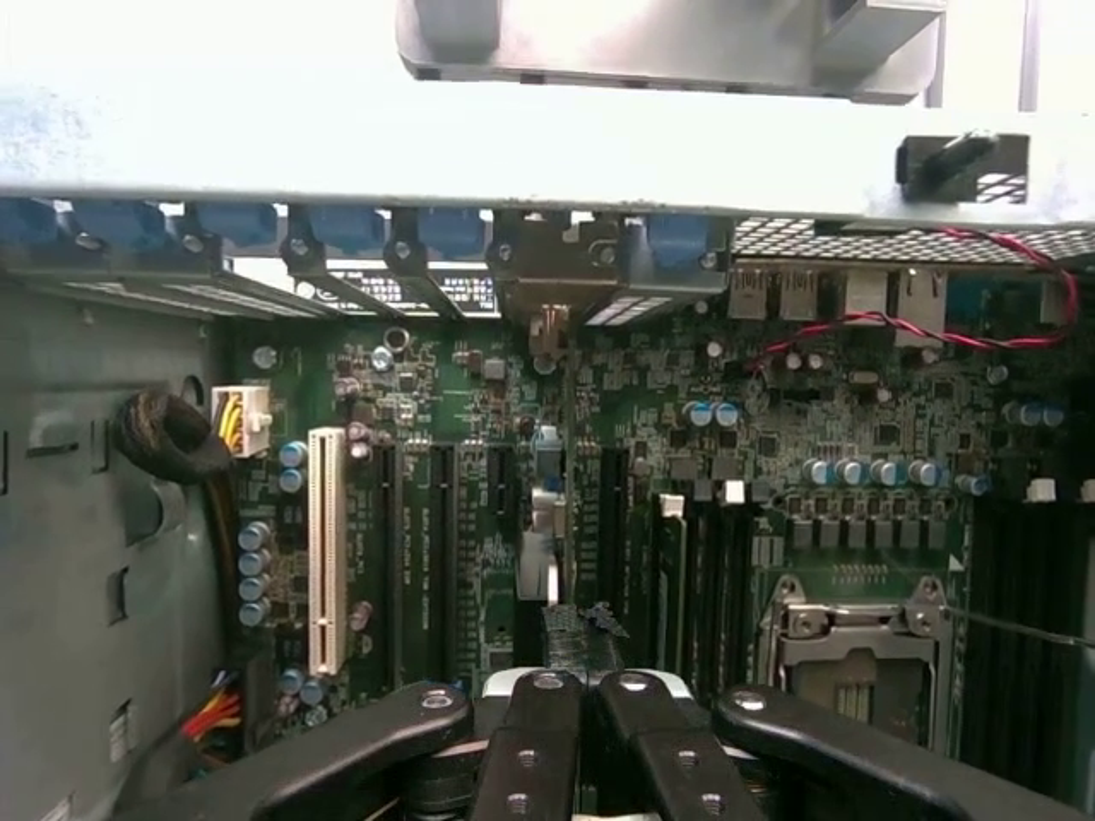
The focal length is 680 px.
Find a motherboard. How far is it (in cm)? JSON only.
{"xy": [743, 483], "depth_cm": 23.2}
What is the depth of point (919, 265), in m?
0.215
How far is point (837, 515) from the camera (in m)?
0.252
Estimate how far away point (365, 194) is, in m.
0.093
